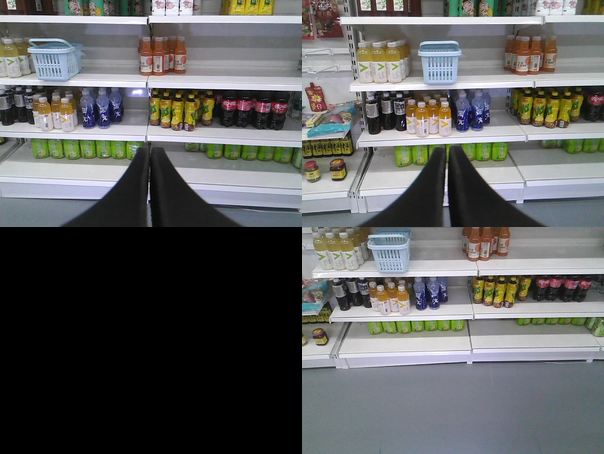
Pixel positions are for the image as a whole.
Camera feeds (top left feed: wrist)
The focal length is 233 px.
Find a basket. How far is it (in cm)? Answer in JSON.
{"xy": [53, 62], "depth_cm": 99.6}
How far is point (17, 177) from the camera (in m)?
1.332
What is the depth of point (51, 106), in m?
1.125
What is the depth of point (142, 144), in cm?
121.4
